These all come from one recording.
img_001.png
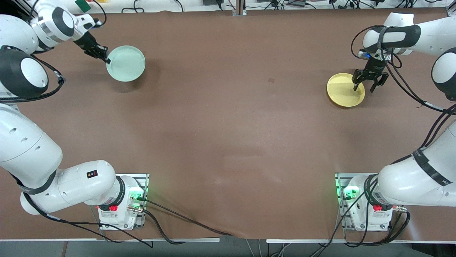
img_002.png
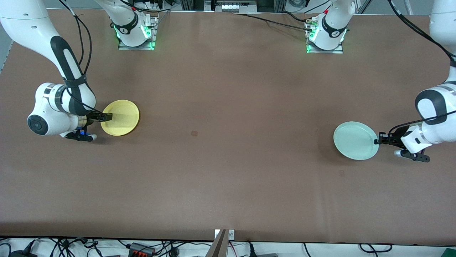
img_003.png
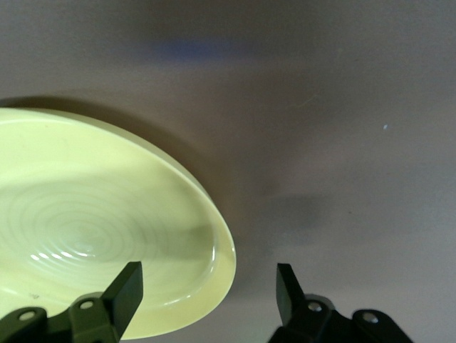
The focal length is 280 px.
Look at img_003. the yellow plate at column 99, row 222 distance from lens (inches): 6.3
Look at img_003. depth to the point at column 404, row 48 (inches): 4.3
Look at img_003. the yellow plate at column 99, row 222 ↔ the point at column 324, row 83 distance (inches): 5.5
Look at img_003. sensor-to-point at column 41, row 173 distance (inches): 5.5
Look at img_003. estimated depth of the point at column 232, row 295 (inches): 8.2
